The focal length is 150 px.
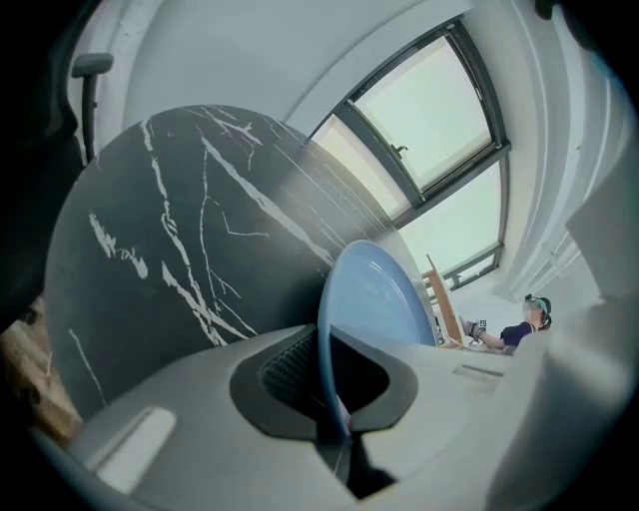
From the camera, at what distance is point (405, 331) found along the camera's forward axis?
18.2cm

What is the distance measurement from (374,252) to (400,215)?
1.10 m

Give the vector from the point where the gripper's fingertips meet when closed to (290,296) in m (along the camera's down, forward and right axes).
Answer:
(-0.018, 0.005, -0.031)

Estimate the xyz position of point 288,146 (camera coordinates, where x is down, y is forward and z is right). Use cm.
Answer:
(-22.2, 27.5, -6.5)

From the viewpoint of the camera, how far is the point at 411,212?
1009mm

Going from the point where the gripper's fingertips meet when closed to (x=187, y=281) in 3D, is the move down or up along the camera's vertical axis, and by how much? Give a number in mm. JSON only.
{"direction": "up", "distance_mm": 36}

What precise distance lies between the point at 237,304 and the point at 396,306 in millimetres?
200

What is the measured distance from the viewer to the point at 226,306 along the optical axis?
3.16 inches

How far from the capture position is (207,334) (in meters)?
0.07

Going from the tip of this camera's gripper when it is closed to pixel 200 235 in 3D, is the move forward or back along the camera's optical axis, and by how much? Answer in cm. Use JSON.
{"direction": "back", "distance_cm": 2.1}

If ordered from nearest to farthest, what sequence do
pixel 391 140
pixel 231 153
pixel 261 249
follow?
pixel 261 249, pixel 231 153, pixel 391 140

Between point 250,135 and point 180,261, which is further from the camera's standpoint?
point 250,135

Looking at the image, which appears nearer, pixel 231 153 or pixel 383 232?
pixel 231 153

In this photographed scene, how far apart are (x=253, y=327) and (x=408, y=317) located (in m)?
0.22

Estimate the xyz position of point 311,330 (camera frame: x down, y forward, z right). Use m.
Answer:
(0.056, 0.098, -0.006)

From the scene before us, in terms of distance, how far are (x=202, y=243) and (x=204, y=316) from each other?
0.160 ft

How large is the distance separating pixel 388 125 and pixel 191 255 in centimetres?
103.5

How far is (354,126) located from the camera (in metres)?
0.63

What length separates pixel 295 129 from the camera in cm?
40.2

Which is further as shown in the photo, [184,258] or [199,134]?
[199,134]

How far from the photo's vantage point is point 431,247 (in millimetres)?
1396

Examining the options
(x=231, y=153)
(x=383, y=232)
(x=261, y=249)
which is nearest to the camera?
(x=261, y=249)

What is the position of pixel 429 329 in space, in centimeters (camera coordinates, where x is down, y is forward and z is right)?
(12.1, 18.7, 17.2)

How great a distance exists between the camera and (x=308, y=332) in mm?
96

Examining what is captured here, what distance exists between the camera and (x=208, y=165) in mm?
118

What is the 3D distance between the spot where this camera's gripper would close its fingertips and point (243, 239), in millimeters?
93

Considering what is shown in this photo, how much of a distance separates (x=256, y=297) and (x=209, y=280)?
0.107ft
